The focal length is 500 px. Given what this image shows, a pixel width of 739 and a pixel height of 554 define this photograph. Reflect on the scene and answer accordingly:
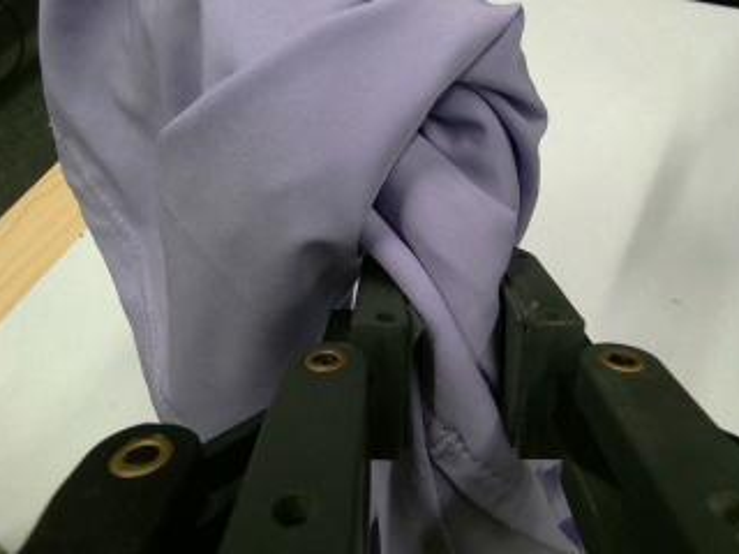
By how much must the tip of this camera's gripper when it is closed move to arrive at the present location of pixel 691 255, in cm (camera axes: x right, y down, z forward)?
(17.7, -1.5, 17.9)

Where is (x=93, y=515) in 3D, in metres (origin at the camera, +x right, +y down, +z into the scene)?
(-0.028, 0.024, 0.053)

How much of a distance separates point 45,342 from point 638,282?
0.364 meters

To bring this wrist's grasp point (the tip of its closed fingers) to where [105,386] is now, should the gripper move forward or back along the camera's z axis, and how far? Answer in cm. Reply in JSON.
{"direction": "forward", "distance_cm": 19.4}

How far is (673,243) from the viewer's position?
29.5 centimetres

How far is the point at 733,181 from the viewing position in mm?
309

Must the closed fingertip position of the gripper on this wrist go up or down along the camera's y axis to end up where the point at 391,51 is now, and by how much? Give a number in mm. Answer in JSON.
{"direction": "up", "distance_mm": 39}

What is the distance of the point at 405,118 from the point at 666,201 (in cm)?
29.3

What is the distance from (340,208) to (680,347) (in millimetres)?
258

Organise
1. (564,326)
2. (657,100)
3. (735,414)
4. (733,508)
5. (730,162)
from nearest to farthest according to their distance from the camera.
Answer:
(733,508) → (564,326) → (735,414) → (730,162) → (657,100)

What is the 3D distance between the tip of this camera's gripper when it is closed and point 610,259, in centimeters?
22.7

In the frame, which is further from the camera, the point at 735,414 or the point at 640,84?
the point at 640,84

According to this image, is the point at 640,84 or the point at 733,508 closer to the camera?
the point at 733,508

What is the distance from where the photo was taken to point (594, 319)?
0.918 ft

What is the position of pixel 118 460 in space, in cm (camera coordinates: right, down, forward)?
(-2.9, 2.1, 6.1)

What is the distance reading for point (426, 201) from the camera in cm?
8.7

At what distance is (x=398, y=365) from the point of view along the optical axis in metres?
0.079

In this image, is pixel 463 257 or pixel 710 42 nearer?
pixel 463 257

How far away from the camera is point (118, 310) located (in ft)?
1.076

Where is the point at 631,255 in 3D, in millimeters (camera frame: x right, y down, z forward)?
(161, -13, 295)

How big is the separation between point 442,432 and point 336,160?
0.050 m

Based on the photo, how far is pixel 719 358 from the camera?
25.9 centimetres

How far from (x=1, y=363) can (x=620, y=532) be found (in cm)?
36.4

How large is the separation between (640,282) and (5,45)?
6.737 feet

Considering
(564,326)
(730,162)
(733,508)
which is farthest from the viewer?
(730,162)

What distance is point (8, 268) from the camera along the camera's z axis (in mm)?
359

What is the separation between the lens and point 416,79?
0.083 meters
